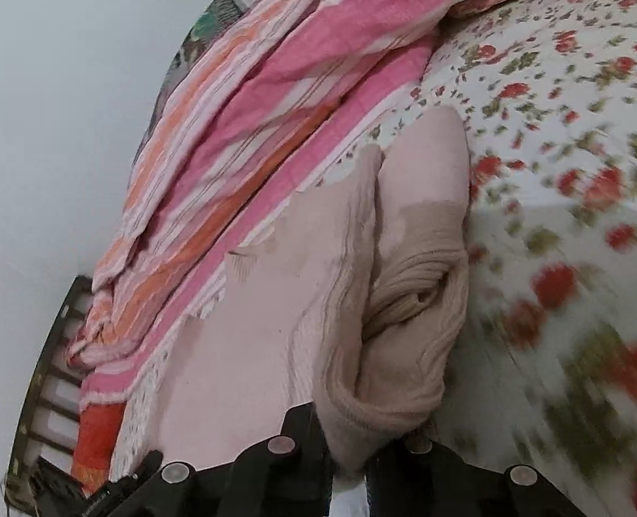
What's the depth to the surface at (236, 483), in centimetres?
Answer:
Around 6.5 centimetres.
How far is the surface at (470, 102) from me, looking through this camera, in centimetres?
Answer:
Close to 21.3 centimetres.
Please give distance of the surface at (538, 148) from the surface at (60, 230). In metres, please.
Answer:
About 1.386 metres, straight-line.
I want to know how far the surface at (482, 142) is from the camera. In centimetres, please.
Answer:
It's roughly 17.8 centimetres from the lens.
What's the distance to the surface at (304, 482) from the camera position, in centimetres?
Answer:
Around 7.1 centimetres.
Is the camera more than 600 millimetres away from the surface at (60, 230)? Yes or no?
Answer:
Yes
